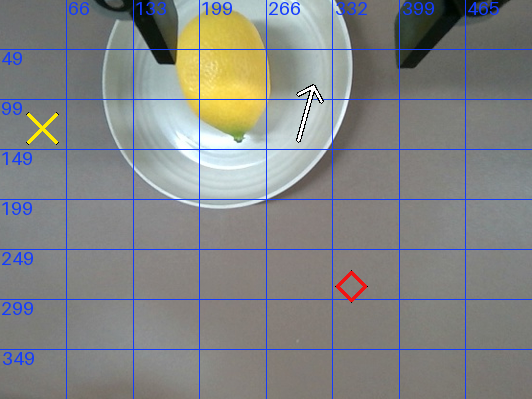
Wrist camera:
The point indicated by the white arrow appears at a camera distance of 10.7 inches.
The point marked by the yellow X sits 13.6 inches from the camera.
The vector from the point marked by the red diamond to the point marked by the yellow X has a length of 12.3 inches.
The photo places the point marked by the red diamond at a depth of 11.3 inches.
